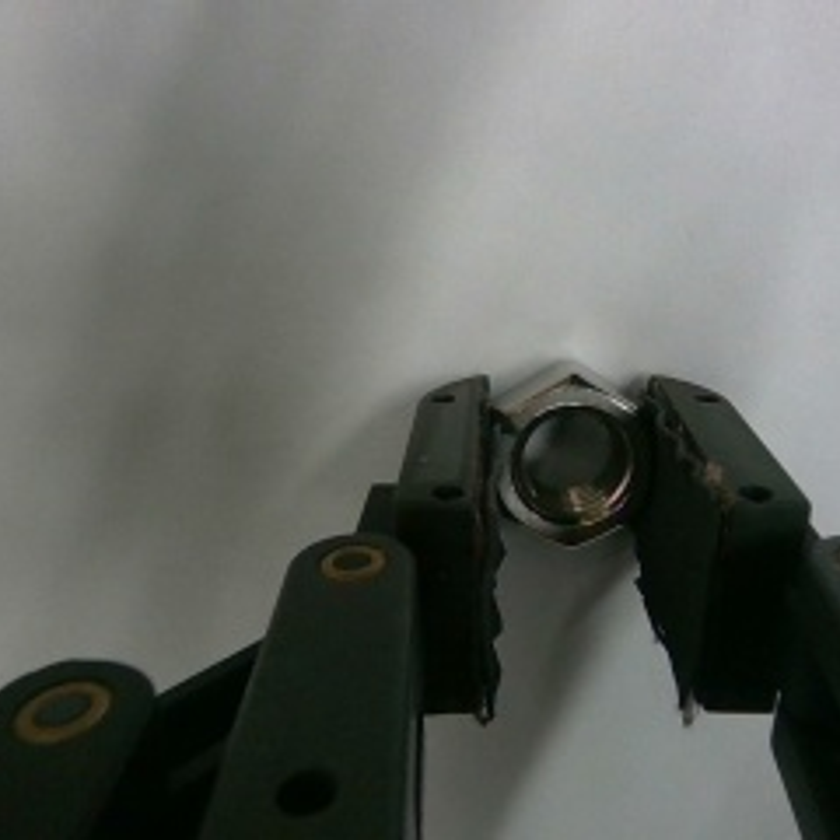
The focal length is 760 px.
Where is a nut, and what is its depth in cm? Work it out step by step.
Pixel: (572, 463)
Edge pixels: (500, 457), (640, 452)
Span in pixels = √((640 - 500)² + (457 - 452)²) = 140 px
Physical span ≈ 1.6 cm
Depth = focal length · physical span / span in pixels = 760 · 1.6 / 140 = 8.7 cm
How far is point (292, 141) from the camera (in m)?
0.100
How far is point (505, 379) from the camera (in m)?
0.105
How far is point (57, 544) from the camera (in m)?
0.113
